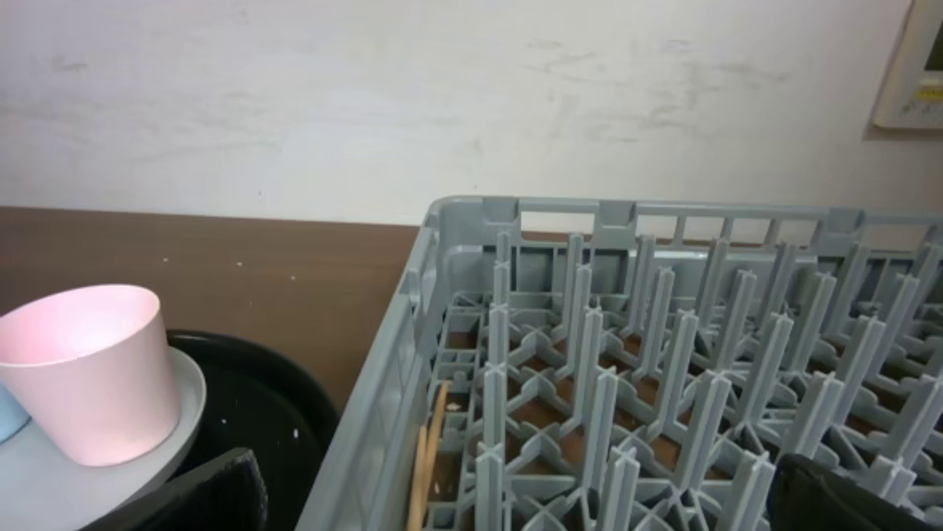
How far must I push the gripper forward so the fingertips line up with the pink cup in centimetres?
14.0

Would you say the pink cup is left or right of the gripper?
left

